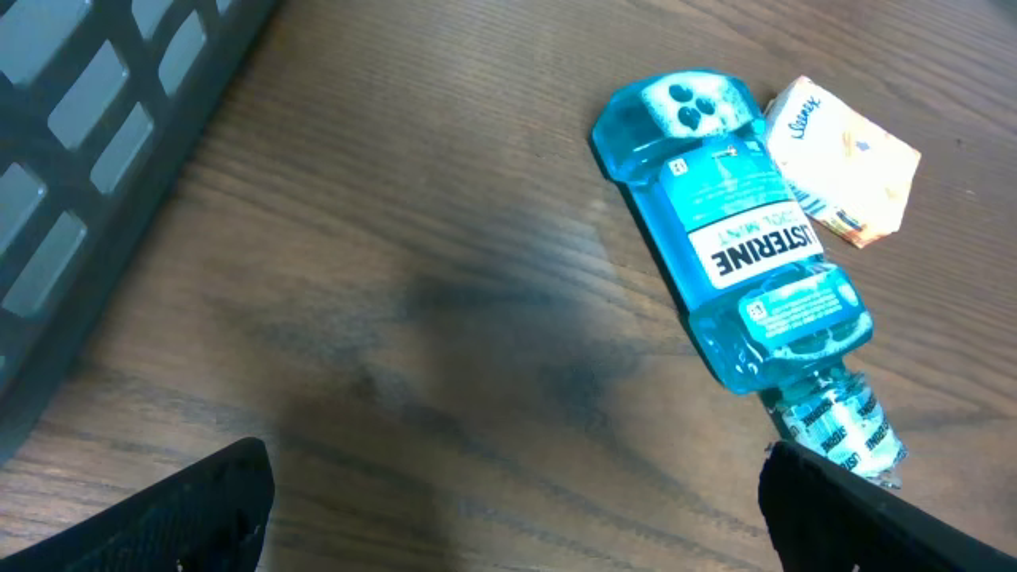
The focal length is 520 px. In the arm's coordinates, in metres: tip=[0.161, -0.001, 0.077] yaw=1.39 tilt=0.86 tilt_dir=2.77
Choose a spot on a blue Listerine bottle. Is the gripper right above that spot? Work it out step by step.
Blue Listerine bottle: pixel (779, 315)
Going straight down, the gripper lands at: (449, 480)
Error right in the image ≈ 0.114 m
Error up in the image ≈ 0.057 m
Image right, in the arm's axes = (cos(yaw), sin(yaw)) = (cos(1.39), sin(1.39)) = (0.180, 0.984)
Image up, in the arm's axes = (-sin(yaw), cos(yaw)) = (-0.984, 0.180)
Move = error right · image right + error up · image up = 0.114 · (0.180, 0.984) + 0.057 · (-0.984, 0.180) = (-0.036, 0.122) m
Goal = tip + move = (0.161, -0.001) + (-0.036, 0.122) = (0.125, 0.121) m
Length of the move = √((-0.036)² + 0.122²) = 0.127 m
Lined up (within 0.02 m)? 0.127 ≥ 0.02, so no
